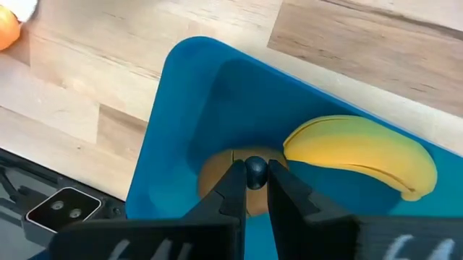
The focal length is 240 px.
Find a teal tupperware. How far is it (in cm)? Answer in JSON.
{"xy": [181, 108], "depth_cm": 15.0}
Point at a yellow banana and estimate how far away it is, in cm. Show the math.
Location: (362, 153)
Opposite edges: (356, 172), (374, 122)
Size in the image = √((374 − 356)² + (172 − 122)²) = 53 px
Real size ≈ 3.2 cm
Distance = focal length × real size ÷ size in the image = 240 × 3.2 ÷ 53 = 14.5 cm
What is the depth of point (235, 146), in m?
0.188
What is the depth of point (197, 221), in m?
0.036
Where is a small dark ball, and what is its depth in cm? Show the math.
Location: (255, 172)
Opposite edges: (255, 156), (258, 189)
Size in the image = √((258 − 255)² + (189 − 156)²) = 33 px
Real size ≈ 1.5 cm
Distance = focal length × real size ÷ size in the image = 240 × 1.5 ÷ 33 = 10.9 cm
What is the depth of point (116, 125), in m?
0.206
